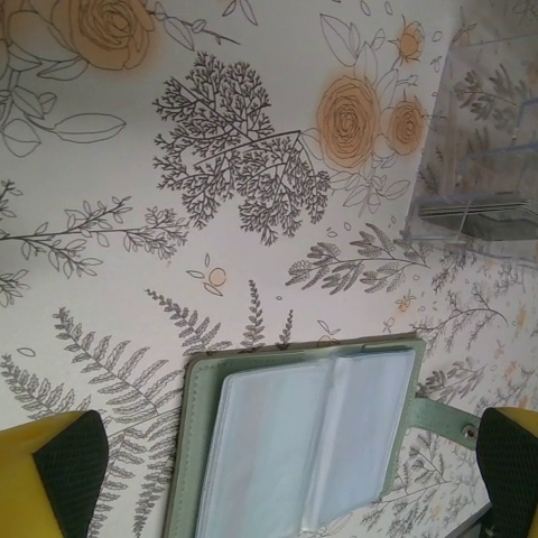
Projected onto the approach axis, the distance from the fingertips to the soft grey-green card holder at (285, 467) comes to 74mm.
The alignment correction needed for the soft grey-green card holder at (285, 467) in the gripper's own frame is 1mm to the left and 102mm down.
